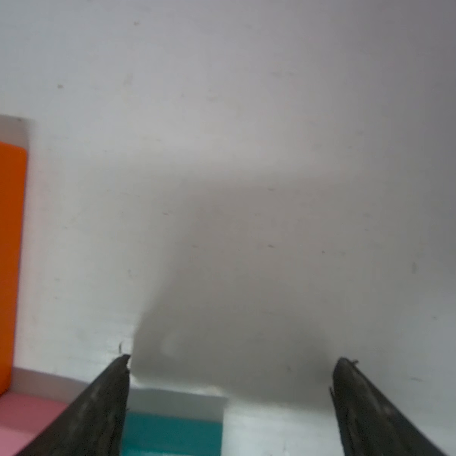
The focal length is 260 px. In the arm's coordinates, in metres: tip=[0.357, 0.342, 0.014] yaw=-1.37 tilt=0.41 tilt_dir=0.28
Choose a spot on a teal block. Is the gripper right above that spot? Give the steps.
Teal block: pixel (170, 435)
Spot straight below the gripper: (237, 369)
Offset right in the image: about -0.023 m
Offset up in the image: about -0.020 m
Image right, in the arm's axes = (cos(yaw), sin(yaw)) = (cos(-1.37), sin(-1.37)) = (0.199, -0.980)
Image up, in the arm's axes = (-sin(yaw), cos(yaw)) = (0.980, 0.199)
Move = offset right * image right + offset up * image up = -0.023 * (0.199, -0.980) + (-0.020) * (0.980, 0.199) = (-0.024, 0.019) m
Goal = tip + move = (0.357, 0.342) + (-0.024, 0.019) = (0.333, 0.361) m
Length of the move = sqrt((-0.024)^2 + 0.019^2) = 0.031 m
Lined up (within 0.02 m)? 0.031 >= 0.02, so no
